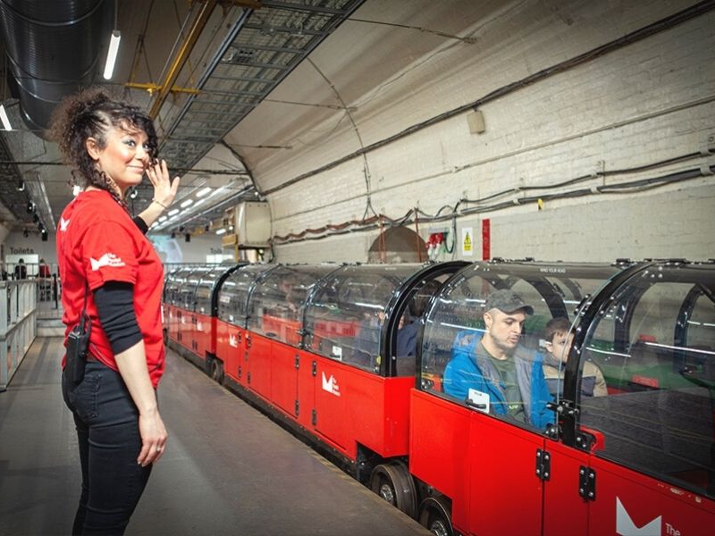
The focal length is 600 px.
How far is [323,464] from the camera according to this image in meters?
4.73

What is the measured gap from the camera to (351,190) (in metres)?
10.6

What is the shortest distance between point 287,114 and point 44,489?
8211 mm

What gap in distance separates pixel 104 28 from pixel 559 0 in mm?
4598

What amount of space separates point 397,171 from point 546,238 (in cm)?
335

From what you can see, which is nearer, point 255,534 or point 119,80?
point 255,534

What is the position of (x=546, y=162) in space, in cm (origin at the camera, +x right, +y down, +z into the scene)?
(199, -112, 630)

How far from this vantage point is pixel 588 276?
3.21 metres

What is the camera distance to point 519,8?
231 inches

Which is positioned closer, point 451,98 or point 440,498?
point 440,498

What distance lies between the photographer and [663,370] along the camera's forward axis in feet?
8.76

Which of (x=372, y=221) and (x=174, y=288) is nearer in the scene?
(x=372, y=221)

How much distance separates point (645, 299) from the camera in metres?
2.97

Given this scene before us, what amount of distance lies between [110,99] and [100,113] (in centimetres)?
9

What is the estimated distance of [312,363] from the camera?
5.27 m

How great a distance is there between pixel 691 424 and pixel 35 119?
8723 millimetres

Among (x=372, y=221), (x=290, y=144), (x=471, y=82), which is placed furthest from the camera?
(x=290, y=144)

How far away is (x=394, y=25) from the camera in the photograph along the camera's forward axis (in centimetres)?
722

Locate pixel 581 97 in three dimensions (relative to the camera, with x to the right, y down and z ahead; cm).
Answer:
(217, -165, 579)

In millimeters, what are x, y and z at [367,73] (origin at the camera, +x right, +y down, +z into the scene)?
(146, -2769, 8486)

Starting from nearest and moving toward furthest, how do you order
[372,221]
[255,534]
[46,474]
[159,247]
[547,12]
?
1. [255,534]
2. [46,474]
3. [547,12]
4. [372,221]
5. [159,247]

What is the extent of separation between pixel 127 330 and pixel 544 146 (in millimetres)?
5565

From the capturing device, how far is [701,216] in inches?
186
